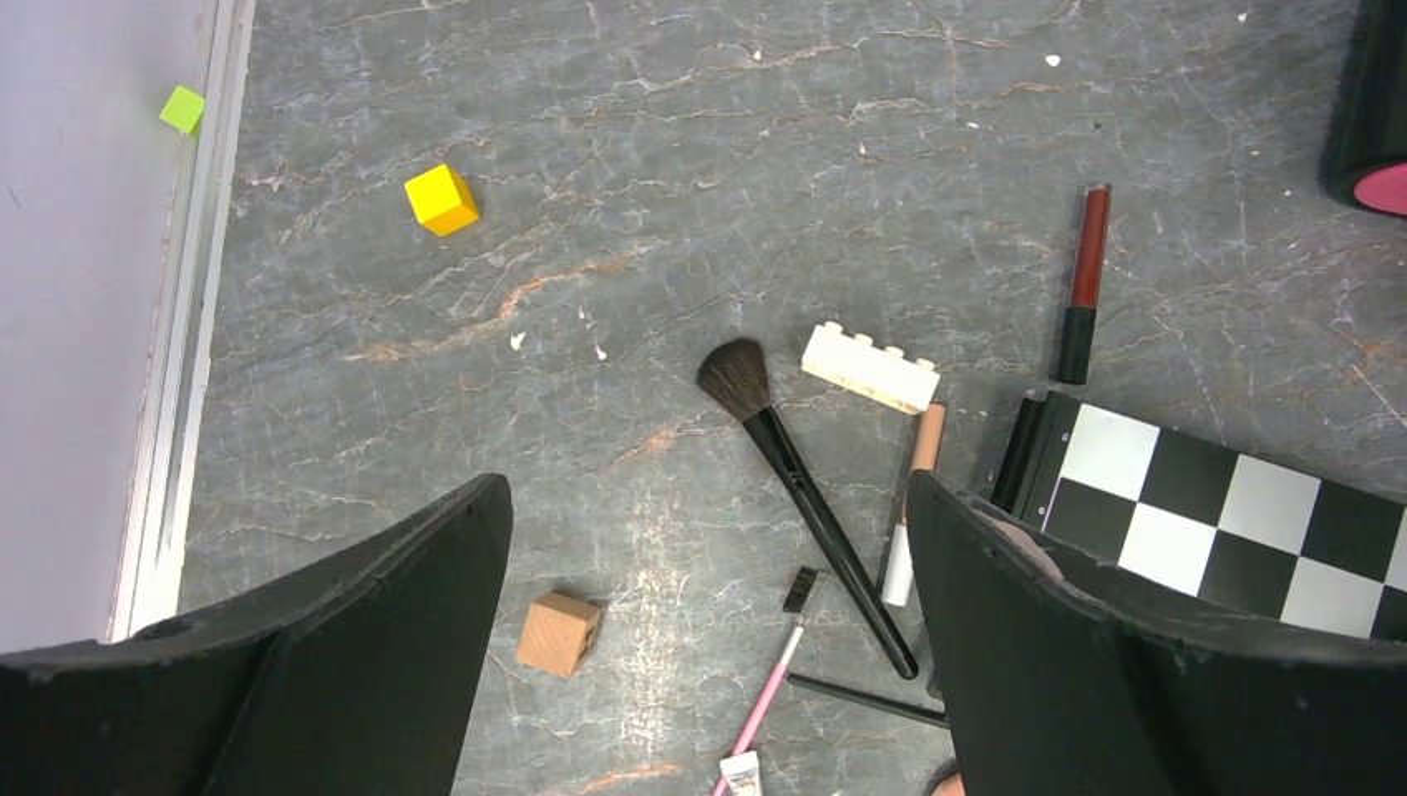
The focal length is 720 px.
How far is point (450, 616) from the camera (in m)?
0.11
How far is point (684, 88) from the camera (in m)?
0.40
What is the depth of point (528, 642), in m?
0.35
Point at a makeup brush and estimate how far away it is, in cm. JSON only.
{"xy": [730, 377], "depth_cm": 36.4}
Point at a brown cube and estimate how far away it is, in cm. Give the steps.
Position in the image: (559, 629)
Endpoints: (545, 669), (569, 598)
Apparent size = sqrt((569 - 545)^2 + (669 - 598)^2) = 75 px
Real size ≈ 3.5 cm
Distance from the camera = focal length * real size / apparent size = 720 * 3.5 / 75 = 33.6 cm
